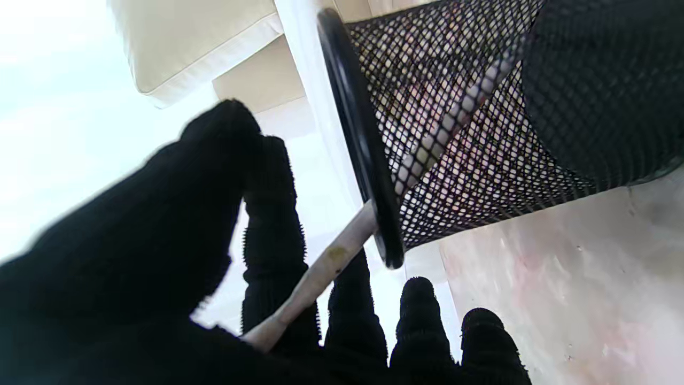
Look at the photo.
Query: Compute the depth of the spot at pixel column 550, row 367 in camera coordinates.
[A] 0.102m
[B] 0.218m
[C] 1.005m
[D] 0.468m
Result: B
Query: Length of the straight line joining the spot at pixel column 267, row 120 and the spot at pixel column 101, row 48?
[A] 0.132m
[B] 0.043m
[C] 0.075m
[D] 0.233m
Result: D
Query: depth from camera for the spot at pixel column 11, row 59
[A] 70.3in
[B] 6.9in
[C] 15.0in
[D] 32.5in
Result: C
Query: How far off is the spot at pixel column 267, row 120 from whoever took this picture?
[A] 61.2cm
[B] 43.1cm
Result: B
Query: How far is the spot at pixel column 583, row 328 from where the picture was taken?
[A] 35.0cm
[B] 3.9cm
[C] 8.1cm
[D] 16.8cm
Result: D
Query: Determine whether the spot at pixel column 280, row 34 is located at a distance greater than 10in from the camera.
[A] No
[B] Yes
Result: B
